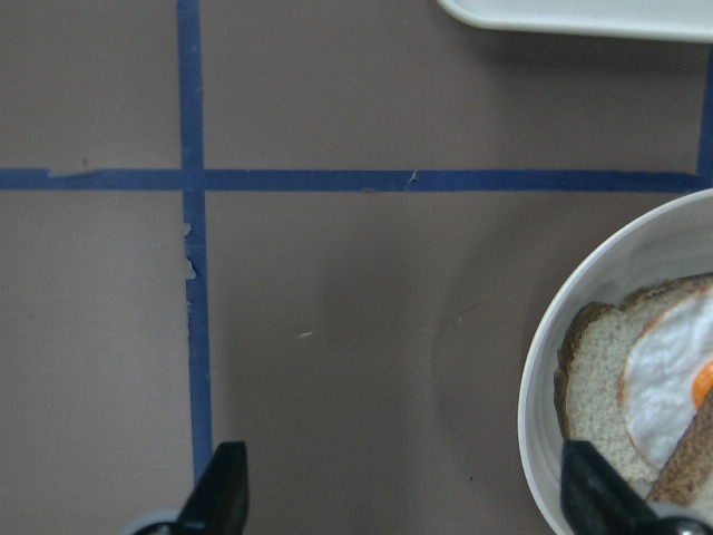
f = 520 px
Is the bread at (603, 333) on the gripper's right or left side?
Right, that's it.

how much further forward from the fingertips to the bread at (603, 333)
7.9 cm in the pointing direction.

